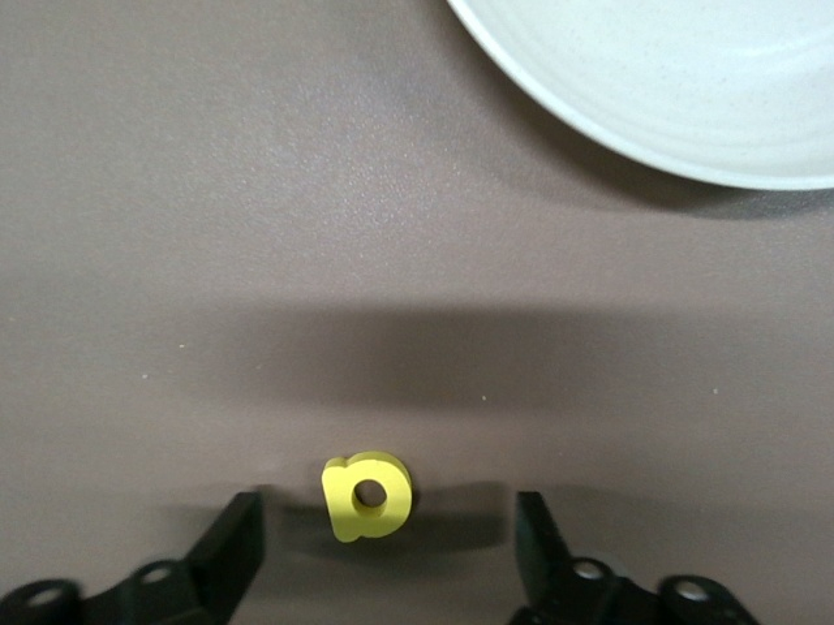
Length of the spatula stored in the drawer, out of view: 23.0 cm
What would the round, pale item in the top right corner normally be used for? It would normally be used for serving or holding food.
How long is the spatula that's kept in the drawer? 23.0 cm
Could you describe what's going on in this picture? A small yellow piece shaped like a rounded letter lies on a plain brownish-grey surface, between two black gripper fingers at the bottom of the view. Part of a pale, round dish shows in the top right corner, and soft shadows fall across the surface.
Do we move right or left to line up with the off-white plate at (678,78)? Right
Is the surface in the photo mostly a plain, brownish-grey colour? Yes, it is.
